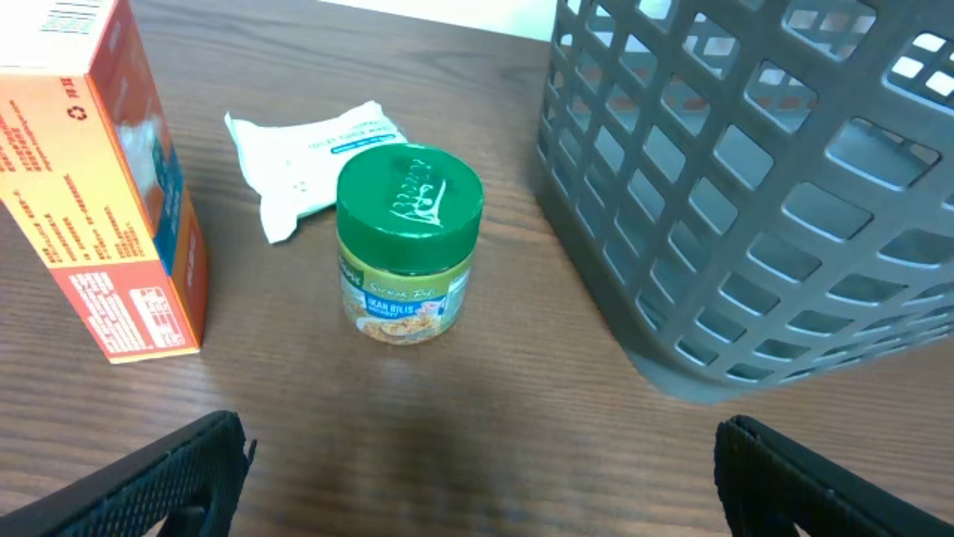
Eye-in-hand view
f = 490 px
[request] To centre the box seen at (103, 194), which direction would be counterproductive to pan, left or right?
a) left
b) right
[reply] b) right
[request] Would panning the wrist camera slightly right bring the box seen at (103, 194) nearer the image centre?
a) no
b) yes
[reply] a) no
